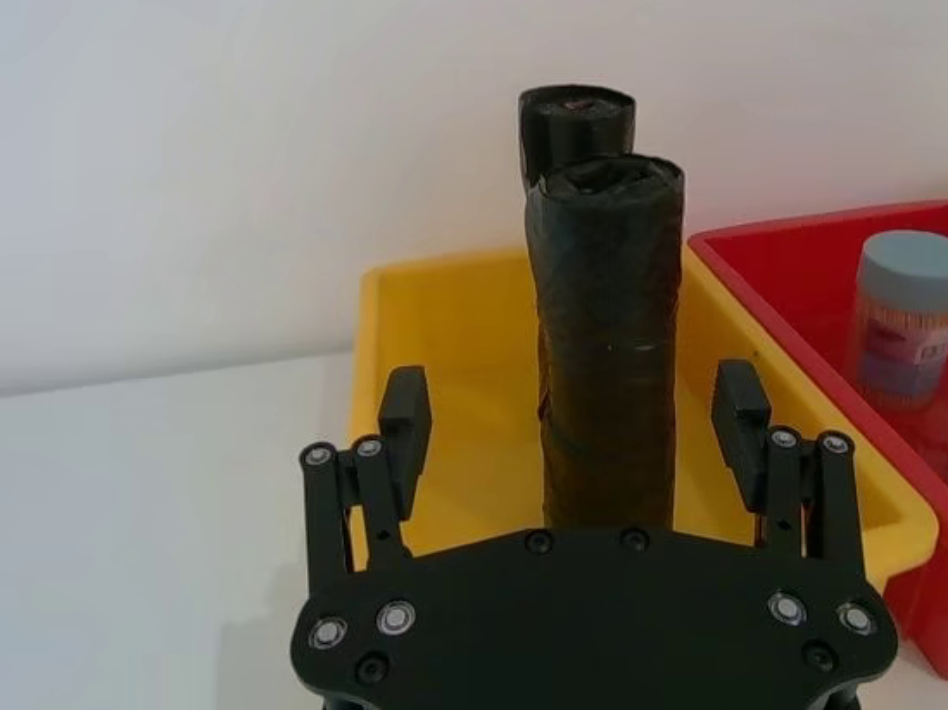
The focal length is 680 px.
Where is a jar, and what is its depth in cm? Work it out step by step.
Position in the image: (916, 277)
Edge pixels: (882, 406), (925, 231)
Size in the image = √((925 − 882)² + (406 − 231)²) = 180 px
Actual size ≈ 8.8 cm
Distance from the camera = focal length × actual size / size in the image = 680 × 8.8 / 180 = 33.2 cm
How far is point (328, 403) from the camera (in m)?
0.384
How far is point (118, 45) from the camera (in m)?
0.309
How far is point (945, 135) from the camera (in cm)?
45.1
